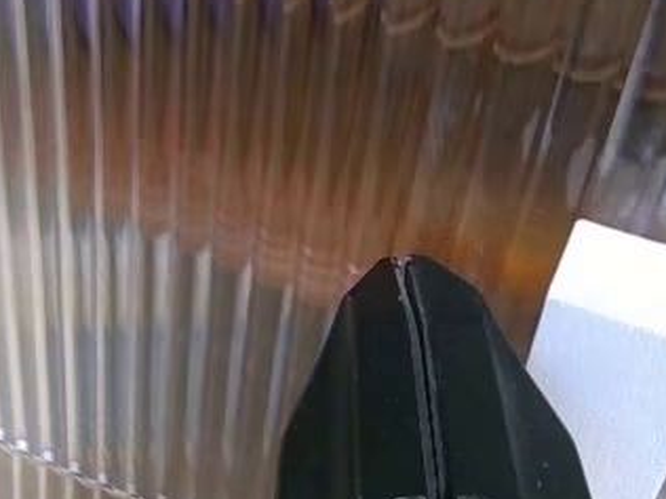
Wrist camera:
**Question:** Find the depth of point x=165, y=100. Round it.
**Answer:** 15 centimeters

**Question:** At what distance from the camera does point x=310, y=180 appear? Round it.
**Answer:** 14 centimeters

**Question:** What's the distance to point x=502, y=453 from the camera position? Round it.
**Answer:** 7 centimeters

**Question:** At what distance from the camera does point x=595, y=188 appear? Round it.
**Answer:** 11 centimeters

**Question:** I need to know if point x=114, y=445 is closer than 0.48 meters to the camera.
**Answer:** yes

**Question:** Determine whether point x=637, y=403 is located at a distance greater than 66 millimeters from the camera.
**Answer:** yes

